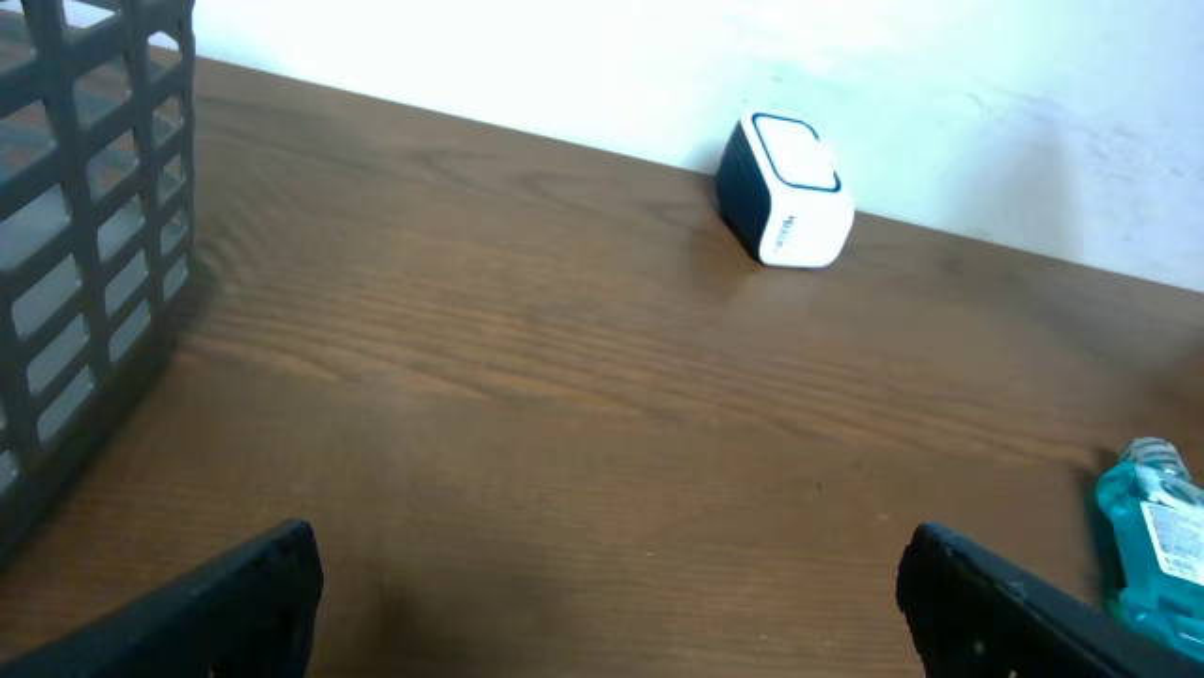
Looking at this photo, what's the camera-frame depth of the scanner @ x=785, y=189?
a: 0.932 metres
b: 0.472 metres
b: 0.472 metres
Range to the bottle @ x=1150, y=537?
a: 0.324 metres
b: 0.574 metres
a: 0.324 metres
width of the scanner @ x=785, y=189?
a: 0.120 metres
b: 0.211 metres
a: 0.120 metres
